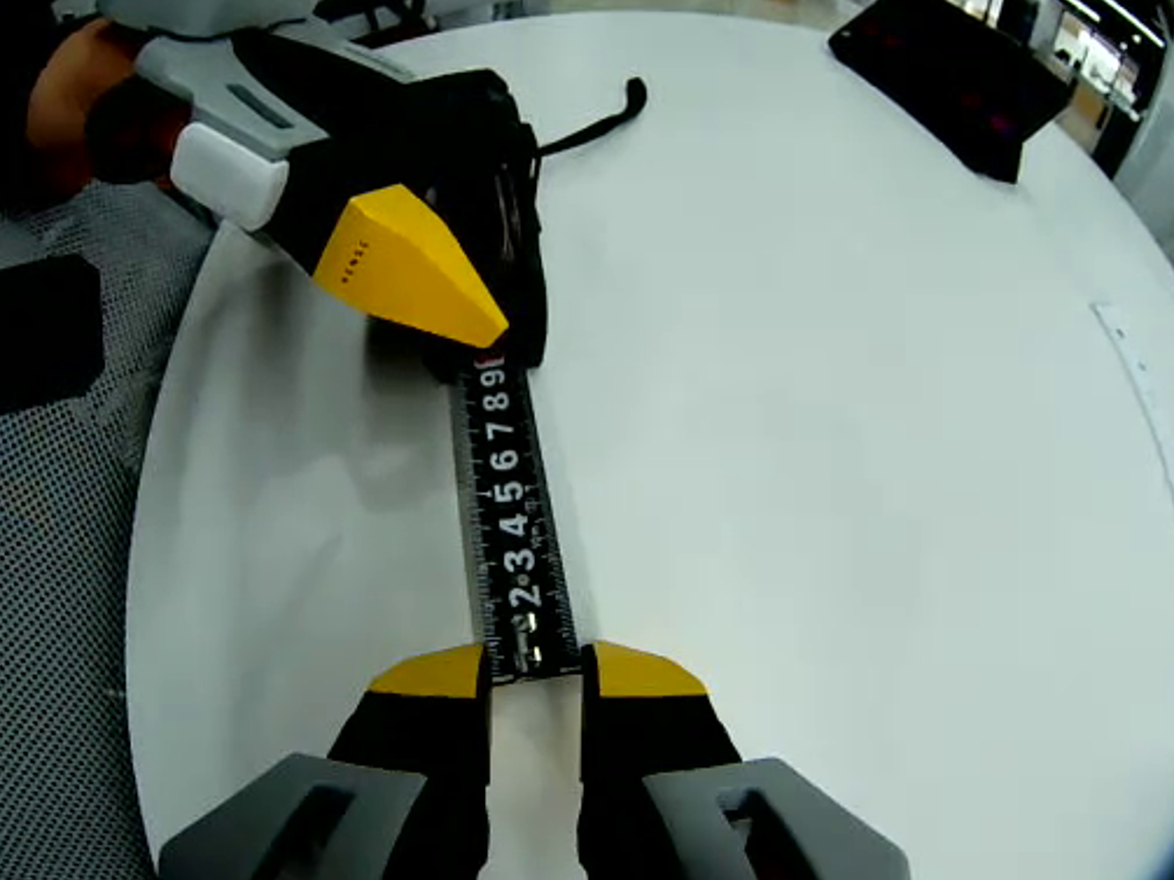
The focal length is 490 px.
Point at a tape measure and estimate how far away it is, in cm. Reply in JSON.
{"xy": [519, 594], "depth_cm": 11.3}
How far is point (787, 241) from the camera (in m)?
0.197
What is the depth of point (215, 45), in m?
0.108
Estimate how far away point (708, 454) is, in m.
0.153
